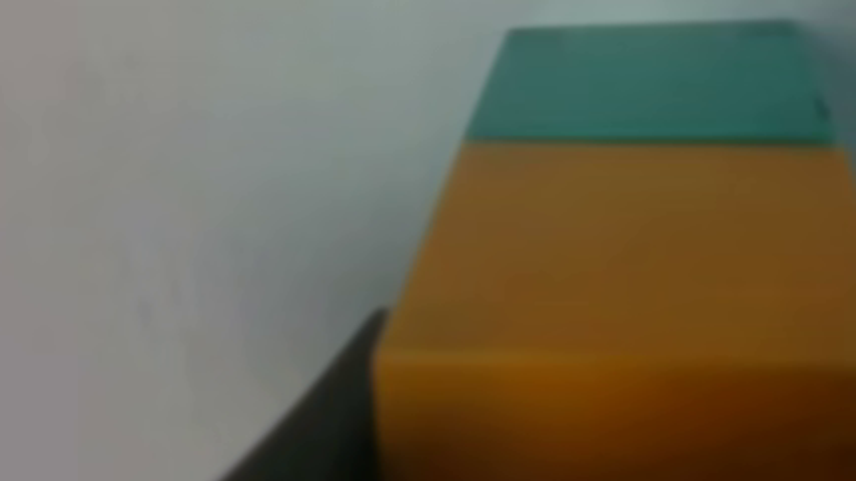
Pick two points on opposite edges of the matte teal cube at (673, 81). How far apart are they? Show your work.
Real size: about 4.0 cm
Endpoints: (488, 78), (819, 84)
Size in the image = sqrt((819 - 488)^2 + (84 - 78)^2) = 331 px
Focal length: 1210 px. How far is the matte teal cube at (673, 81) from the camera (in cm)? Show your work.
Distance = focal length * real size / size in the image = 1210 * 4.0 / 331 = 14.6 cm
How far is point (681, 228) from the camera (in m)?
0.12
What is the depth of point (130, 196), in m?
0.17
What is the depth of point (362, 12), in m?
0.16
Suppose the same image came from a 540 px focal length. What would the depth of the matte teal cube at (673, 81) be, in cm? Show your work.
Distance = focal length * real size / size in the image = 540 * 4.0 / 331 = 6.5 cm
